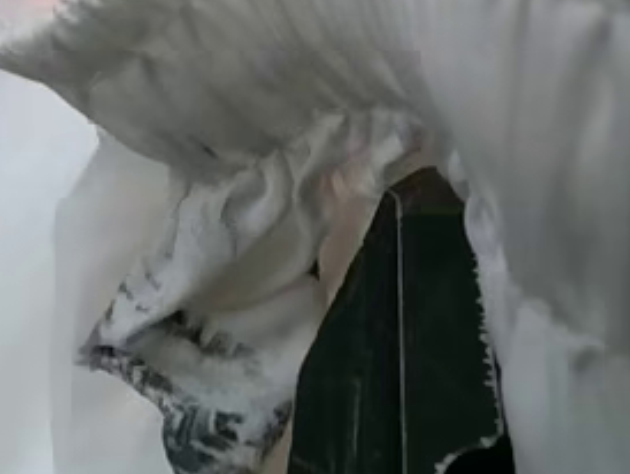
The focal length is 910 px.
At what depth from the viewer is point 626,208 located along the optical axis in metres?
0.070

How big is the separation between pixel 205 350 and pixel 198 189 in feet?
0.056

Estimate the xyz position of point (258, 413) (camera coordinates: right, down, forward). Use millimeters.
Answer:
(-5, 17, 92)

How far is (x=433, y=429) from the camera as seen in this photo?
0.065 meters

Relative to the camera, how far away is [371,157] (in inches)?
3.25

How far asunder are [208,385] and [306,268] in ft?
0.054

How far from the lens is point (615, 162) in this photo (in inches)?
2.73

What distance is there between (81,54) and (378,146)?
0.088 feet

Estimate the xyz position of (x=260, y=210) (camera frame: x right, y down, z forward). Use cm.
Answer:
(-0.5, -0.3, 9.0)

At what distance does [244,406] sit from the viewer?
0.093 metres

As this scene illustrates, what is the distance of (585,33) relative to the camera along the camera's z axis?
2.67 inches

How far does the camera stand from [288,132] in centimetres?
8.4

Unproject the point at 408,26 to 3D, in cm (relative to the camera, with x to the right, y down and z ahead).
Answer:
(0.7, -1.6, 7.0)

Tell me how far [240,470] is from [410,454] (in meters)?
0.033

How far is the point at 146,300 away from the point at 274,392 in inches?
0.74

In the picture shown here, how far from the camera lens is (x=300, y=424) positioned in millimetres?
68

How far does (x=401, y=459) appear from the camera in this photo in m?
0.063

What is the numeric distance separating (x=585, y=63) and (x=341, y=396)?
0.032m
